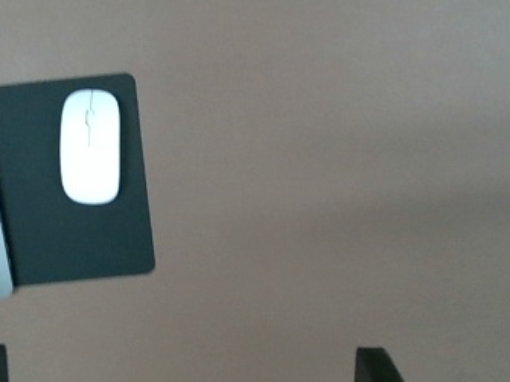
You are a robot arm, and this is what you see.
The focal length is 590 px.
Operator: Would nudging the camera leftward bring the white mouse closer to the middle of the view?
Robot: Yes
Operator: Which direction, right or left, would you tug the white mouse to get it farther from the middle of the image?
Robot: Left
